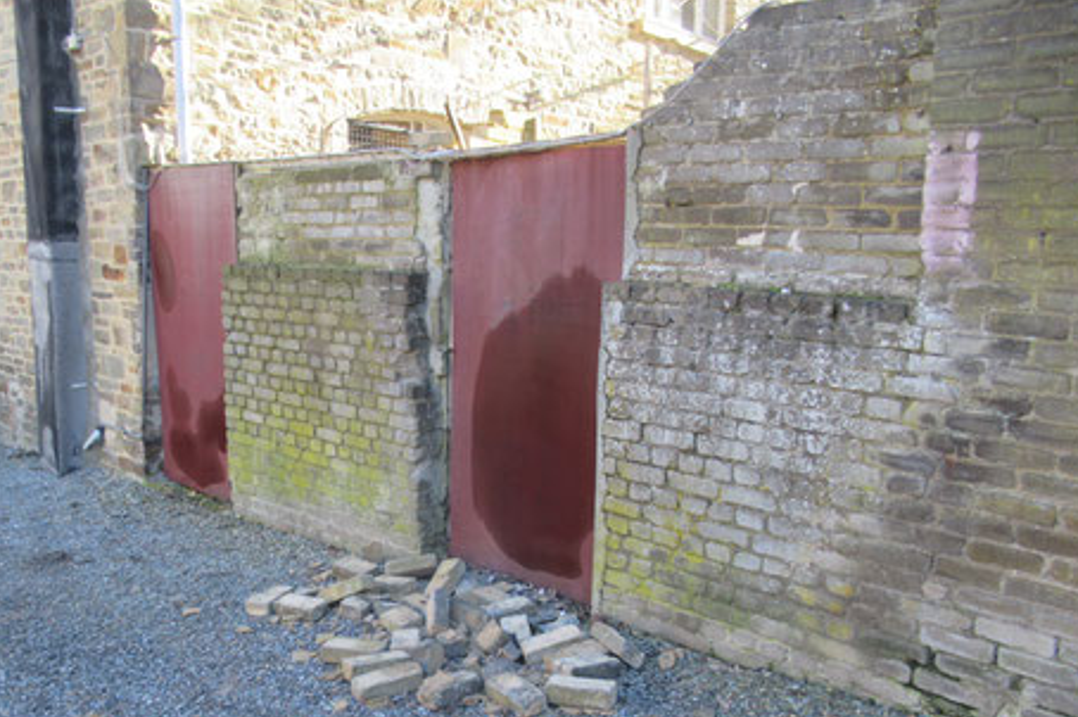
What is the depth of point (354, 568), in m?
5.168
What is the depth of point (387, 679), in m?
3.859
